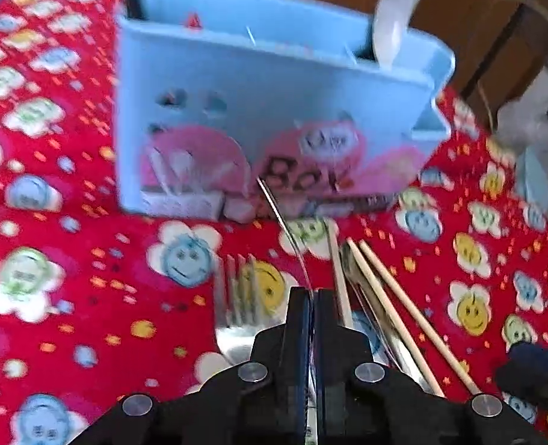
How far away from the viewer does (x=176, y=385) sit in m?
0.149

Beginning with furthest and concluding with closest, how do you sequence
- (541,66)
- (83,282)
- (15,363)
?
1. (541,66)
2. (83,282)
3. (15,363)

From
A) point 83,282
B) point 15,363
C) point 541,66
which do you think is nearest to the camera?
point 15,363

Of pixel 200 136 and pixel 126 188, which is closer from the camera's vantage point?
pixel 200 136

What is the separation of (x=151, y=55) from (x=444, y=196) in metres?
0.265

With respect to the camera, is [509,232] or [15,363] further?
[509,232]

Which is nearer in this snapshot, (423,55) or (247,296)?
(247,296)

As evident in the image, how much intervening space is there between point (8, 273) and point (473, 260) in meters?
0.293

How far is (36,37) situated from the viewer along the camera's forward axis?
25.8 cm

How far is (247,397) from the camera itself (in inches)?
2.82

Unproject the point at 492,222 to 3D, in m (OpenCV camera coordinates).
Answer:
(0.183, 0.002, 0.274)

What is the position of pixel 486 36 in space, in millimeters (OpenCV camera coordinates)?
(538, -480, 756)

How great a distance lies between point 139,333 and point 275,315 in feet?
0.220

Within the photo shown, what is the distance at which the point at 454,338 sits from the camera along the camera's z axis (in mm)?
198

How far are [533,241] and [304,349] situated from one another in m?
0.300

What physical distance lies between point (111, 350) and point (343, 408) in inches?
4.68

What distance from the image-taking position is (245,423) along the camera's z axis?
0.219ft

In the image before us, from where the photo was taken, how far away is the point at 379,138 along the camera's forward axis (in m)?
0.185

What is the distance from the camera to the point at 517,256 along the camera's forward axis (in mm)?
260

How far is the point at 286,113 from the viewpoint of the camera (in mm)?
157

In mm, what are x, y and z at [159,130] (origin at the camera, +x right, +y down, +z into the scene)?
(-51, -39, 153)

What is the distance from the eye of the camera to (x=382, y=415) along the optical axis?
0.210 ft

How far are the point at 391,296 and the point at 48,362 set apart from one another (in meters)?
0.184
